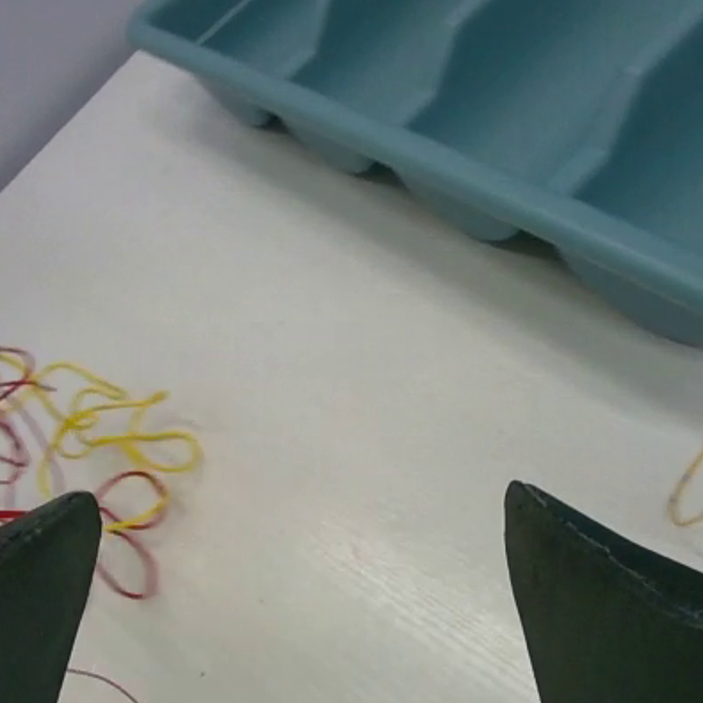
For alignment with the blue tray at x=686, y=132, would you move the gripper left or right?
Right
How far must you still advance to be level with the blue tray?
Approximately 26.3 cm
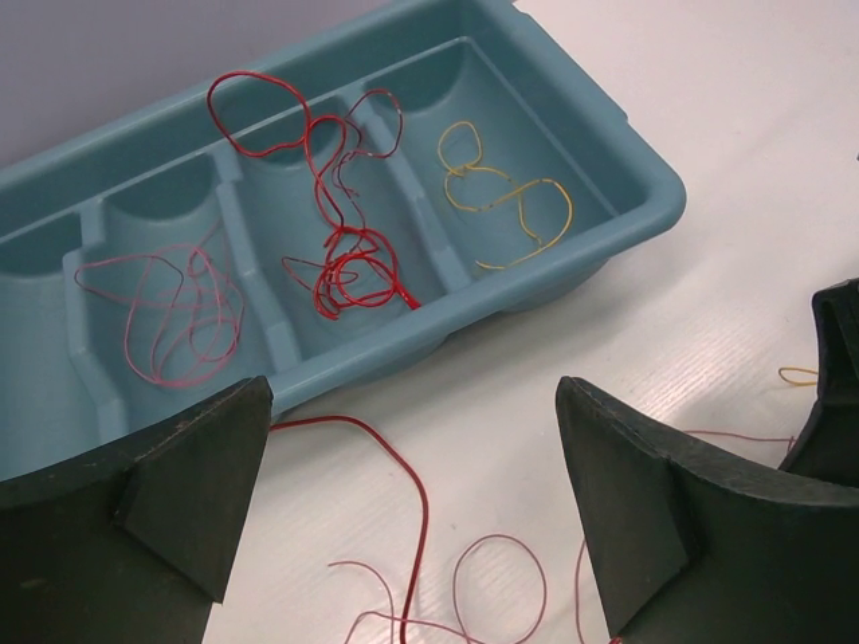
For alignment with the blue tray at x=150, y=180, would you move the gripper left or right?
Left
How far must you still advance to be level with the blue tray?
Approximately 29.6 cm
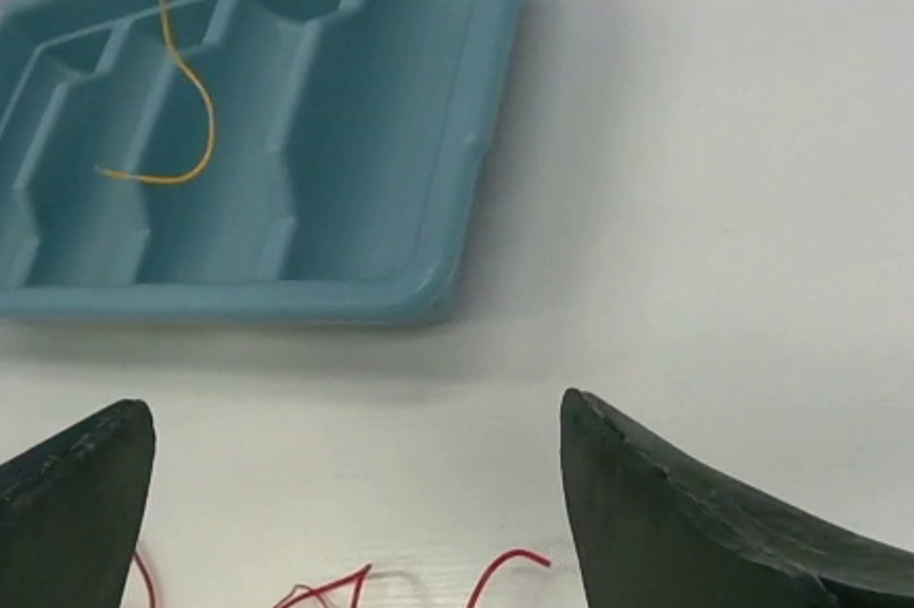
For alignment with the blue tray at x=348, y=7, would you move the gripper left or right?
Left
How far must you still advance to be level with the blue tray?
Approximately 39.3 cm
